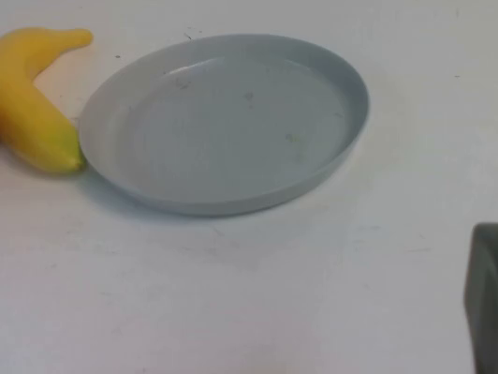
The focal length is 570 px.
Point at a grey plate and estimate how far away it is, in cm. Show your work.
Position in the image: (226, 121)
Opposite edges: (81, 149), (369, 101)
Apparent size = sqrt((369 - 81)^2 + (149 - 101)^2) = 292 px
Actual size ≈ 19.3 cm
Distance = focal length * actual size / apparent size = 570 * 19.3 / 292 = 37.7 cm
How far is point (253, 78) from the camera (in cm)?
44.1
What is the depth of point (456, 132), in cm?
38.8
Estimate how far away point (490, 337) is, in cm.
10.4
